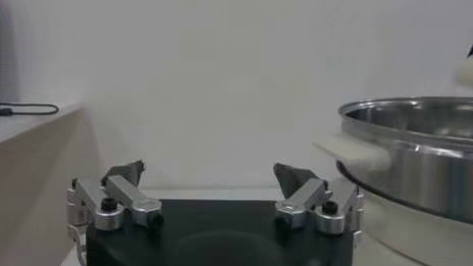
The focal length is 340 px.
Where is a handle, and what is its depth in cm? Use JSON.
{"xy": [351, 150], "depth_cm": 35.3}
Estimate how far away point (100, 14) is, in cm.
72.2
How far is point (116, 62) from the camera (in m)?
0.727
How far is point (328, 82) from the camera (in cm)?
69.6
